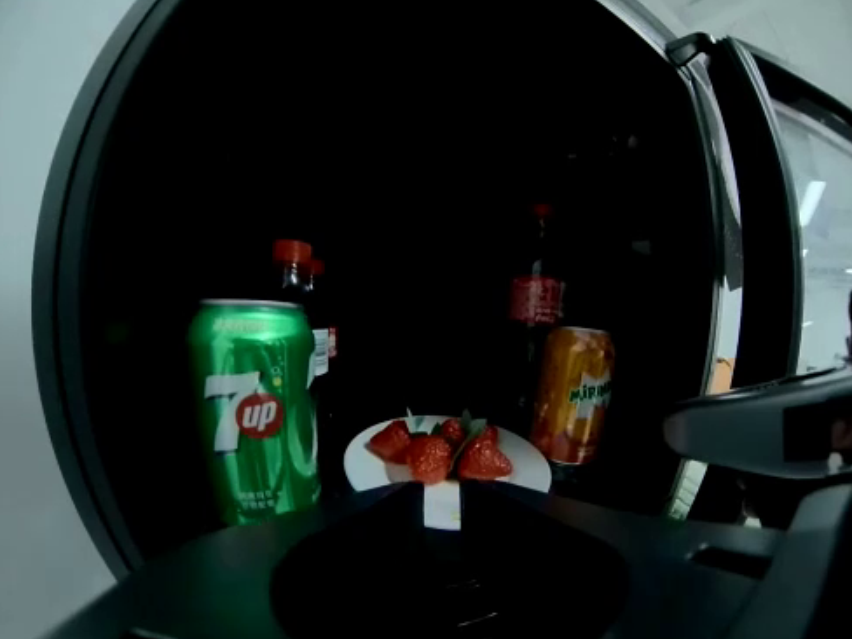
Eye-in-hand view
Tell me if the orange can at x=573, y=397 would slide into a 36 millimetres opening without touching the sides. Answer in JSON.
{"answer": false}
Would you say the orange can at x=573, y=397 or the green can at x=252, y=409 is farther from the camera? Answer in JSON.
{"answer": "orange can"}
